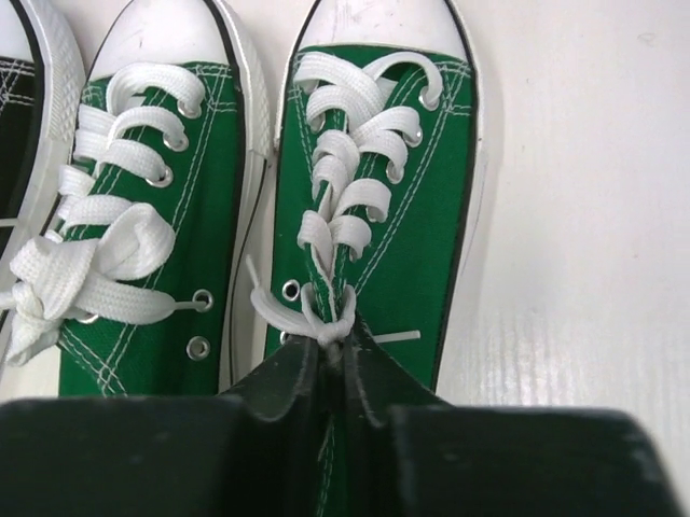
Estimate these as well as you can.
The spot at (x=71, y=166) is at a depth of 14.9 centimeters.
In this image, the depth of the spot at (x=620, y=309) is roughly 17.4 centimeters.
Taking depth into account, the spot at (x=620, y=309) and the spot at (x=284, y=267) are 14.0 centimeters apart.
The z-distance from the camera to the spot at (x=611, y=93) is 19.5 centimeters.
